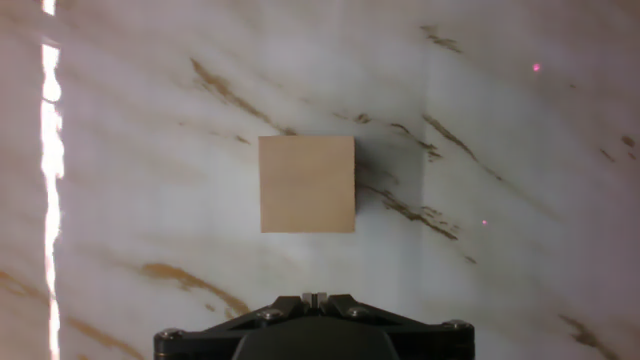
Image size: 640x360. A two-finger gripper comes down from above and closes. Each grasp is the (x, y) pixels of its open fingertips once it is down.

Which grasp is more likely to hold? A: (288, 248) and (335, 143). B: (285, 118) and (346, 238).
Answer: B

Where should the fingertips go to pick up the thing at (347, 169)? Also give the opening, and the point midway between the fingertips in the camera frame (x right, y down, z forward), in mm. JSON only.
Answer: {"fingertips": [[251, 179], [371, 179]], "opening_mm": 79, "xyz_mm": [-8, 3, 295]}

